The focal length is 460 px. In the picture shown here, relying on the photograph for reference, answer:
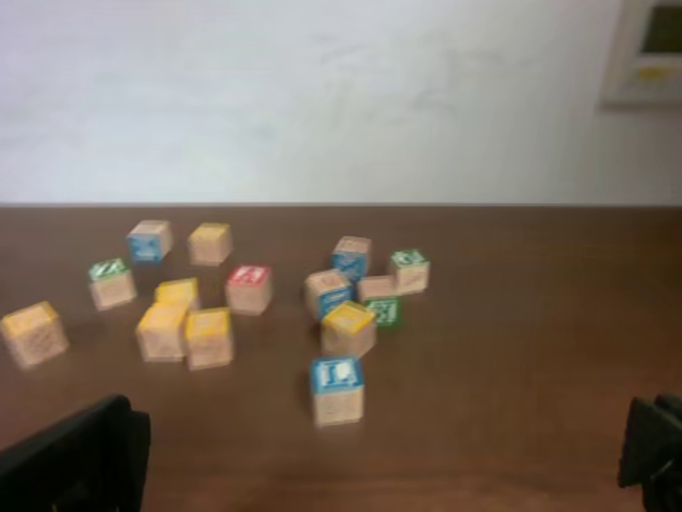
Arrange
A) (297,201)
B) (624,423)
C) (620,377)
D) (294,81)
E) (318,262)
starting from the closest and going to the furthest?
1. (624,423)
2. (620,377)
3. (318,262)
4. (294,81)
5. (297,201)

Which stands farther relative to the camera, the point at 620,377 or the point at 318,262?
the point at 318,262

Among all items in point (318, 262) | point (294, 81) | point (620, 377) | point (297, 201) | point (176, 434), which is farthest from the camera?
point (297, 201)

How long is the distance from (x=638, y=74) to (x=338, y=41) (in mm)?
370

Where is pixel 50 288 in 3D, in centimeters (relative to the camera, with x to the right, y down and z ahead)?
(-28.1, 3.1, 45.7)

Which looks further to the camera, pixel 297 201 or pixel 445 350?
pixel 297 201

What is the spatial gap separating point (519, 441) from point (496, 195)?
0.406 metres

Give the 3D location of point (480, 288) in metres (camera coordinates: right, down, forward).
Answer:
(0.139, 0.032, 0.450)

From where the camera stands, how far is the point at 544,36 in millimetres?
529

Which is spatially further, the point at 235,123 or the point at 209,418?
the point at 235,123

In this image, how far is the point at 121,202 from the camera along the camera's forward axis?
63.8cm

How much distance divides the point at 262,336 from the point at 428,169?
339 mm

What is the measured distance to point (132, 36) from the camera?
21.12 inches

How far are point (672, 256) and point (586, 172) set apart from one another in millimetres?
163

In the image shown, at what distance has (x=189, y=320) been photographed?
359 mm

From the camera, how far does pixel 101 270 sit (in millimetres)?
426

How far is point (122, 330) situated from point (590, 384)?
14.88 inches

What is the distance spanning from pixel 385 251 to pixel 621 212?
35.0 centimetres

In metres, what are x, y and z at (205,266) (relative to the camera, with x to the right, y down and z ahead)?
(-0.142, 0.011, 0.491)

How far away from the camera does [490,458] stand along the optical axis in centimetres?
28.1

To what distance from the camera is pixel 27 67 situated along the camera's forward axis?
553mm

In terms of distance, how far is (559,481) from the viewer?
10.51 inches

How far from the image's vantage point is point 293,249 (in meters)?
0.521
